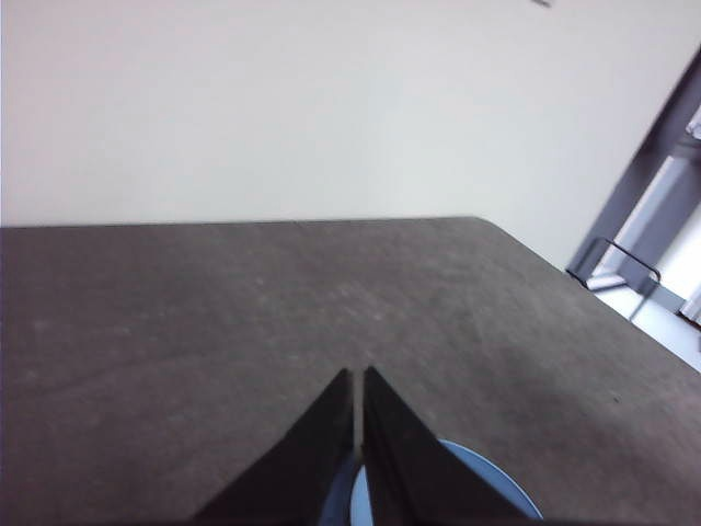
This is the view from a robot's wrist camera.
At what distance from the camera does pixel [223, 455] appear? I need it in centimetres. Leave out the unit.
46.1
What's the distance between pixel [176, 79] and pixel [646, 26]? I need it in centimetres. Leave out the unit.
108.3
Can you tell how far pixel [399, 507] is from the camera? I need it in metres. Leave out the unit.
0.076
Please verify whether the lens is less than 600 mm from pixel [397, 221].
No.
